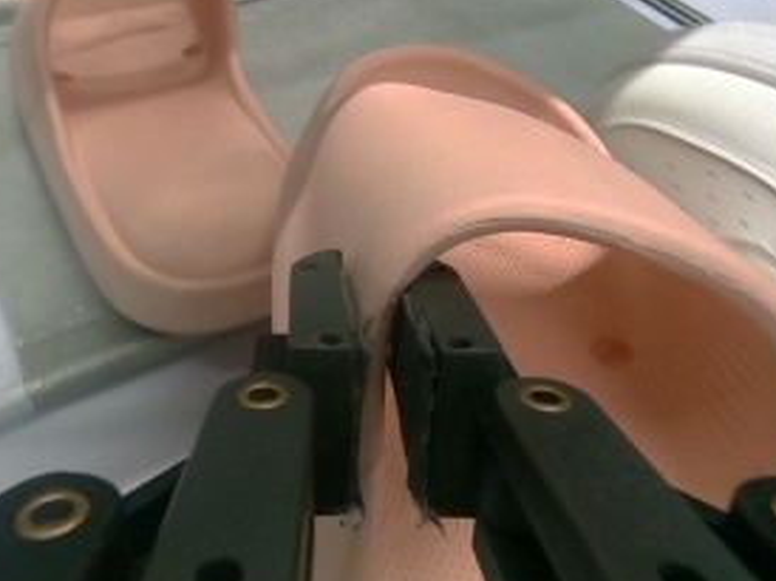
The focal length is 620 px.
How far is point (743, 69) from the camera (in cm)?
18.2
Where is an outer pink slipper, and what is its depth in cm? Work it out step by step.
Position in the image: (160, 148)
Opposite edges: (48, 185), (259, 111)
Span in pixels = sqrt((259 - 48)^2 + (185 - 111)^2) = 224 px
Real span ≈ 9.0 cm
Depth = focal length * real span / span in pixels = 620 * 9.0 / 224 = 24.9 cm
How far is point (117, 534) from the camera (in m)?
0.061
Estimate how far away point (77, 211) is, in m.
0.218
